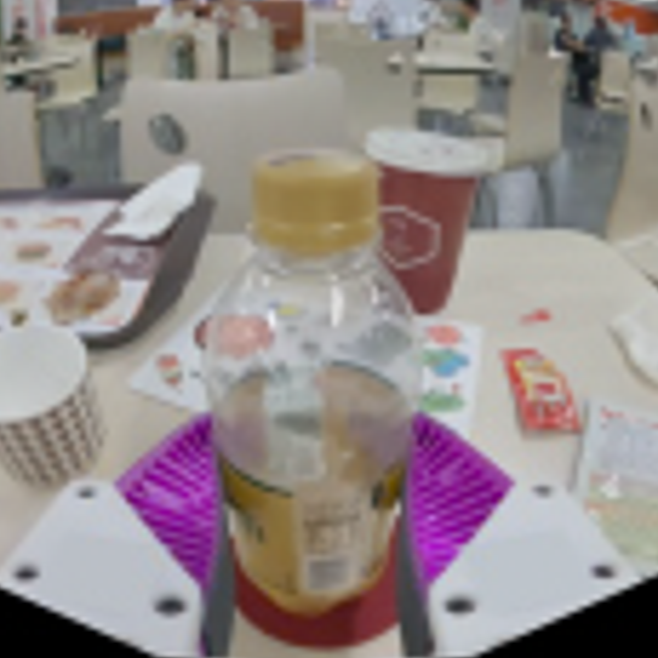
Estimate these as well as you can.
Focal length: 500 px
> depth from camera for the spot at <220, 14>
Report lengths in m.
3.633 m
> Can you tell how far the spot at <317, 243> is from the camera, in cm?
9.1 cm
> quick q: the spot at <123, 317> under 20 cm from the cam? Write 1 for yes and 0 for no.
0
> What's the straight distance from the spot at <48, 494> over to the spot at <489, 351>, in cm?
29.5 cm
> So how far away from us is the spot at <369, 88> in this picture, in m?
1.457 m
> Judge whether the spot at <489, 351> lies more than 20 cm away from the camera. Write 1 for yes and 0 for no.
1
